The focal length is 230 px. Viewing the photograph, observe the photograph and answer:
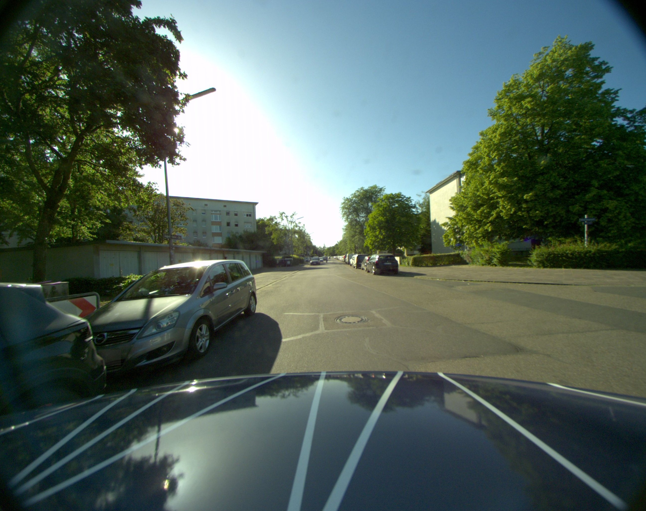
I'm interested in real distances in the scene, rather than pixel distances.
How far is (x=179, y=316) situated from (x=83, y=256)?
12.7m

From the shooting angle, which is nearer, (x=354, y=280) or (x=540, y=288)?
(x=540, y=288)

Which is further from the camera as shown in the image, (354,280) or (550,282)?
(354,280)

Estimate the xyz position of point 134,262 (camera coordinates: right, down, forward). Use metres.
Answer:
(-11.70, 0.26, 13.97)

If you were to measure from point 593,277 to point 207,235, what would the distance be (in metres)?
59.0

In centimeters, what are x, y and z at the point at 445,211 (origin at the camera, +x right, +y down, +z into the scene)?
(1873, -718, 3505)

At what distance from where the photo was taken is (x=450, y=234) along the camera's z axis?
23.4 m

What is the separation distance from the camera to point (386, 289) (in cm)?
1023

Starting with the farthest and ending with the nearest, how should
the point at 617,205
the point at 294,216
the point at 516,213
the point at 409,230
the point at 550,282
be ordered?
the point at 294,216, the point at 409,230, the point at 516,213, the point at 617,205, the point at 550,282

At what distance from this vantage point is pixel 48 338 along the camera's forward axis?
1899mm

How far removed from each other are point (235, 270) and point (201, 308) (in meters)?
2.18

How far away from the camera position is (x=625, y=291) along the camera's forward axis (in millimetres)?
7881

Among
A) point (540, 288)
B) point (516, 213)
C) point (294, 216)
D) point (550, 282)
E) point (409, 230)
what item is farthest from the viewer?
point (294, 216)

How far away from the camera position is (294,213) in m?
66.3

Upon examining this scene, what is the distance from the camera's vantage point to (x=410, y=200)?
1375 inches

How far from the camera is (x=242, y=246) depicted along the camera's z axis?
3876 centimetres

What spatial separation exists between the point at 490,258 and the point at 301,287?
1534 centimetres

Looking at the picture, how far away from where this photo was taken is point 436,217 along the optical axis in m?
38.1

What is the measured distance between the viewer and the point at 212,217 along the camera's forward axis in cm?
5423

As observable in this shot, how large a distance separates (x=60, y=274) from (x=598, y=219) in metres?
32.8

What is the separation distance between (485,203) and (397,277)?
15.1m

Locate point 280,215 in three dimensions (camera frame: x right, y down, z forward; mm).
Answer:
(-13065, -12608, 67063)

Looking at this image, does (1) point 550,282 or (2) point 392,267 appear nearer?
(1) point 550,282
